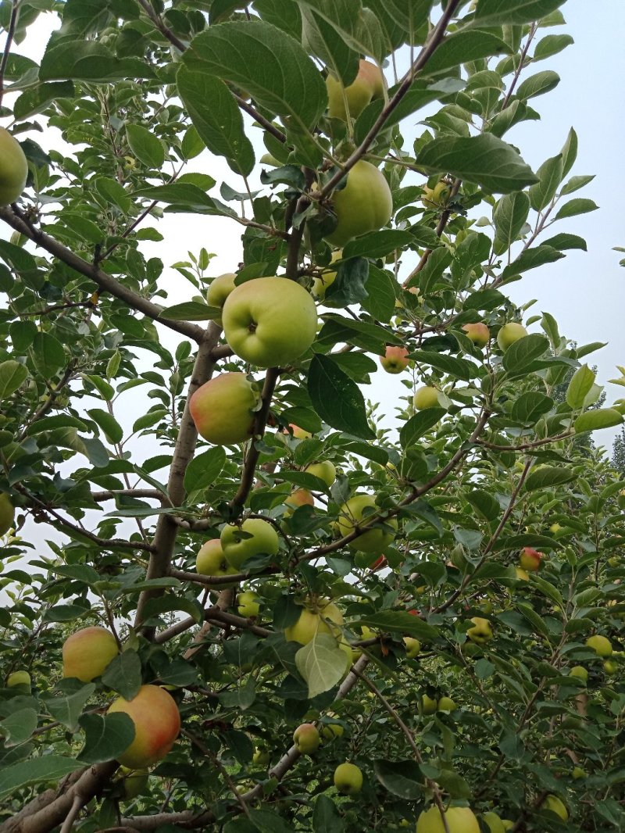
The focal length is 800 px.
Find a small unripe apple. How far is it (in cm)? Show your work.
Pixel: (88, 653)
Edge pixels: (63, 676), (111, 633)
Size in the image = sqrt((111 - 63)^2 + (676 - 633)^2) = 64 px
Real size: about 6.2 cm
Distance from the camera = focal length * real size / size in the image = 800 * 6.2 / 64 = 77.5 cm
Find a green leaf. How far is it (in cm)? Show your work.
Pixel: (262, 68)
Edge pixels: (200, 33), (326, 103)
Size in the image = sqrt((326 - 200)^2 + (103 - 33)^2) = 144 px
Real size: about 9.3 cm
Distance from the camera = focal length * real size / size in the image = 800 * 9.3 / 144 = 51.7 cm
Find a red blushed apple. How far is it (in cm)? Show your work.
Pixel: (148, 726)
Edge pixels: (142, 767), (154, 685)
Size in the image = sqrt((154 - 142)^2 + (767 - 685)^2) = 83 px
Real size: about 7.4 cm
Distance from the camera = focal length * real size / size in the image = 800 * 7.4 / 83 = 71.3 cm
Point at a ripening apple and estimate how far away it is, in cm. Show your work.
Pixel: (269, 320)
Edge pixels: (223, 319), (316, 320)
Size in the image = sqrt((316 - 223)^2 + (320 - 319)^2) = 93 px
Real size: about 6.8 cm
Distance from the camera = focal length * real size / size in the image = 800 * 6.8 / 93 = 58.5 cm
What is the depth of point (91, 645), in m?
0.776
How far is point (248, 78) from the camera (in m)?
0.514
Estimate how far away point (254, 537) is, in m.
0.784
